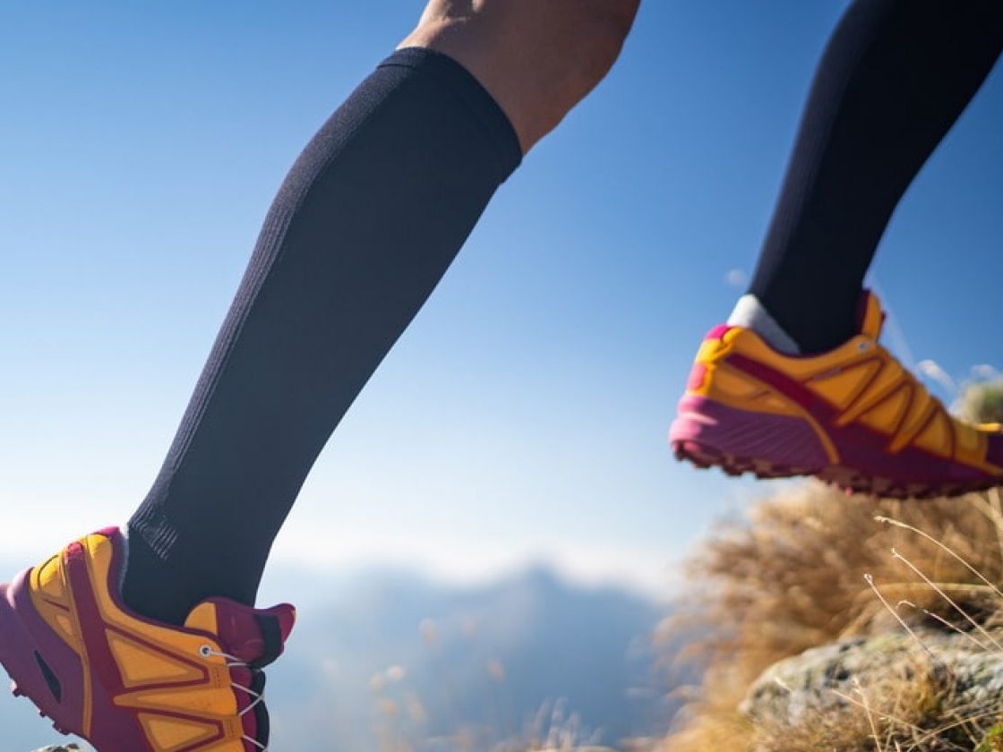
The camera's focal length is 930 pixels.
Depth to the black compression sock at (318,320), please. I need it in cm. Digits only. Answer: 50.2
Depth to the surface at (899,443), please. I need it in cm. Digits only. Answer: 73.0
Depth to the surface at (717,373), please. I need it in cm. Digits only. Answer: 68.8
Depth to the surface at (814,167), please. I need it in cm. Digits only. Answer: 67.2
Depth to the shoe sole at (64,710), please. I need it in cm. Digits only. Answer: 55.1
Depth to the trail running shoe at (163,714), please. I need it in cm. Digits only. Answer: 54.5
